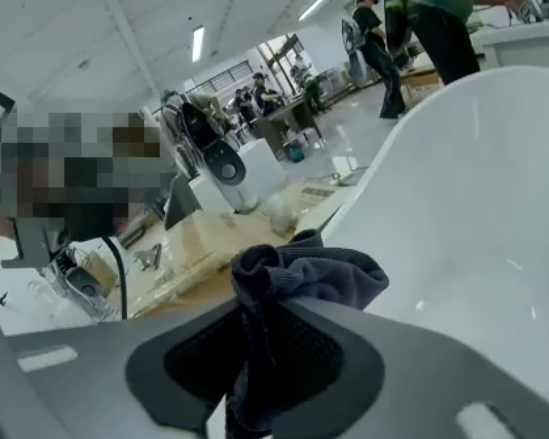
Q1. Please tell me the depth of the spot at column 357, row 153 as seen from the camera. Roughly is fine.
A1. 206 cm or so.

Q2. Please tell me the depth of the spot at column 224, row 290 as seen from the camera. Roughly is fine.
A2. 43 cm or so.

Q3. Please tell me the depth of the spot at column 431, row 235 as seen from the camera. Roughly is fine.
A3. 59 cm or so.

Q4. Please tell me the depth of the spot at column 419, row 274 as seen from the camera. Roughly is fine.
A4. 61 cm or so.

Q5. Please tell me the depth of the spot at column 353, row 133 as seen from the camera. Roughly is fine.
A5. 251 cm or so.

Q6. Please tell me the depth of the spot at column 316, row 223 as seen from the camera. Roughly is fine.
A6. 62 cm or so.

